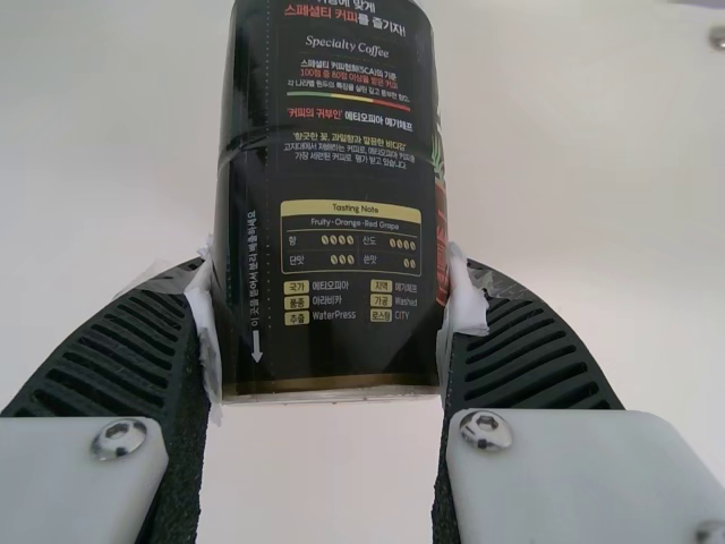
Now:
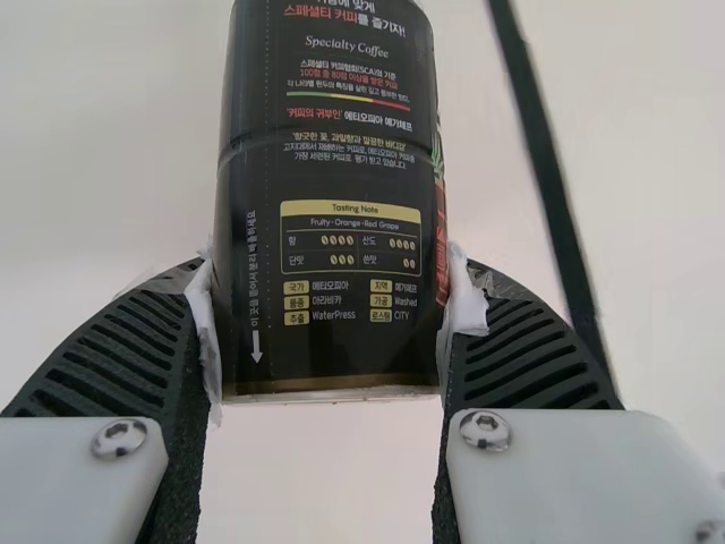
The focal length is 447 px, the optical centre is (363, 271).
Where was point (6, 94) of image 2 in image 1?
[471, 141]
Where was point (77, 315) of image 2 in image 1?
hidden
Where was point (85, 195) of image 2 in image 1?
[518, 271]
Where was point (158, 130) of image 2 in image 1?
[609, 227]
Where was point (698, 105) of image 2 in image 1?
out of view
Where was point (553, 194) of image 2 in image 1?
out of view
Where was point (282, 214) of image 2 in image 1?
moved
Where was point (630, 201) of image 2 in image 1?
out of view
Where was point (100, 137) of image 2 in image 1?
[549, 214]
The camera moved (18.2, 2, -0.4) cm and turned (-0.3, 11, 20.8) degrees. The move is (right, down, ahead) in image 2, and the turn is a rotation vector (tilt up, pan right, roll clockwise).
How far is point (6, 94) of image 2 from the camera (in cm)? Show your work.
Match in image 1: (471, 141)
Lens distortion: small
Without the rotation = (471, 141) rotated by (0.3, -11, -20.8) degrees = (333, 127)
Shift in x = 333 - 6 = 327 px
Pixels from centre = 333 - 363 = -30 px
Depth = (focal length * move right - pixels from centre * move ahead) / shift = (447 * 18.2 - (-30) * (-0.4)) / 327 = (8135.4 - 12) / 327 = 8123.4 / 327 = 24.8 cm
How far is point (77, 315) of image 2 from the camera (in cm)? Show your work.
Match in image 1: hidden, so can't triangulate
Depth by eye ~ 23.1 cm
